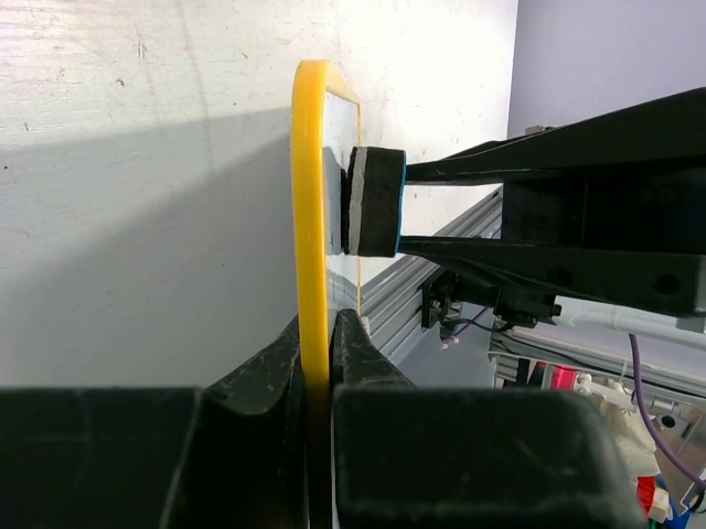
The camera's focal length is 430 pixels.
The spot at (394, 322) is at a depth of 19.7 inches.
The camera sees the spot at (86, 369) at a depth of 8.3 inches.
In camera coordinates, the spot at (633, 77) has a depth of 25.5 inches.
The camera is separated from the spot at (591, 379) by 60.1 inches.
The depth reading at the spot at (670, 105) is 5.4 inches.
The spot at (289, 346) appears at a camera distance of 4.1 inches.
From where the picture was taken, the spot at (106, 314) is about 8.4 inches away.
